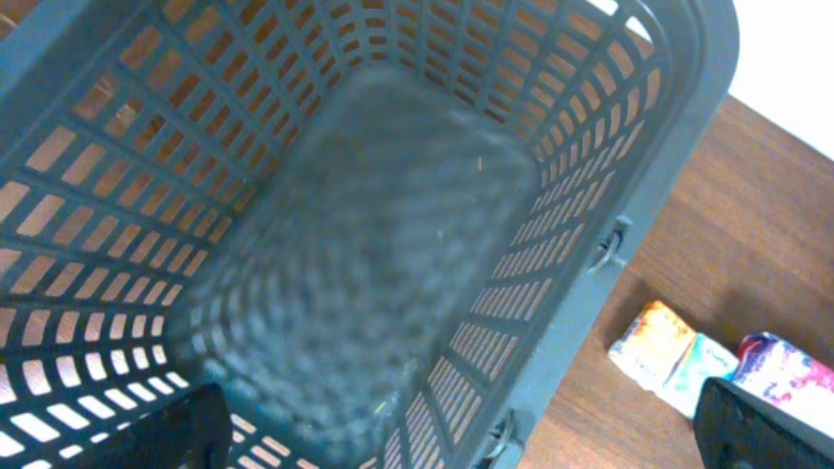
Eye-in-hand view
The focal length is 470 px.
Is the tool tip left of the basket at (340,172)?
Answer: No.
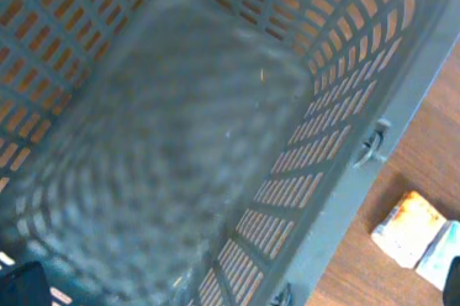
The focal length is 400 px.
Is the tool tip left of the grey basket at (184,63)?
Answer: No.
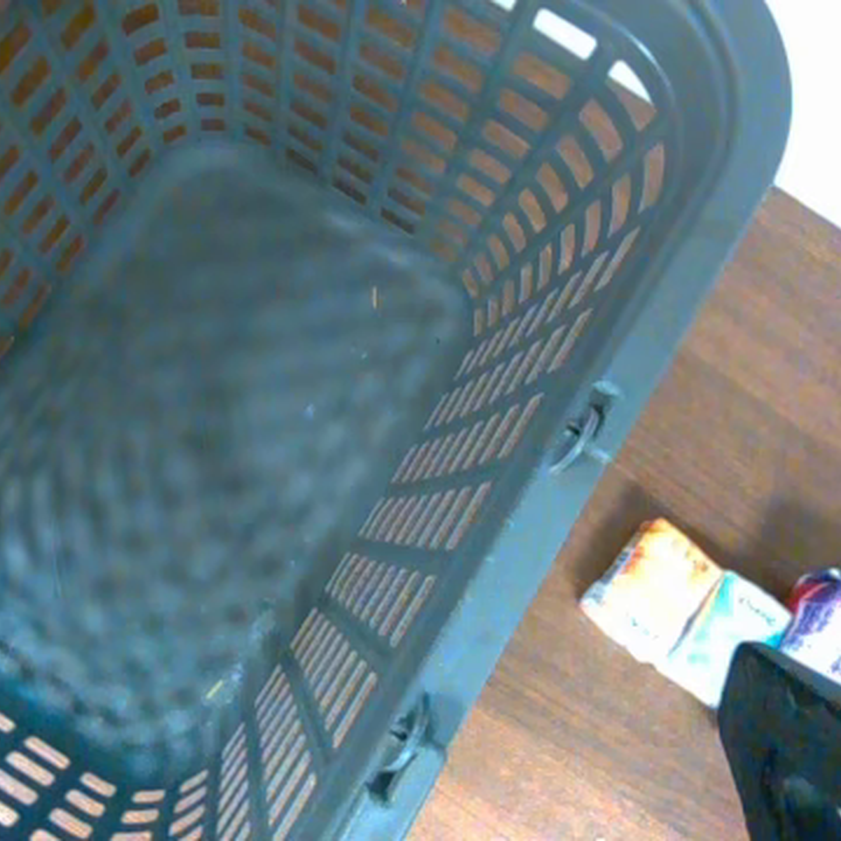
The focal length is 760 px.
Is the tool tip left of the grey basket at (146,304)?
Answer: No.
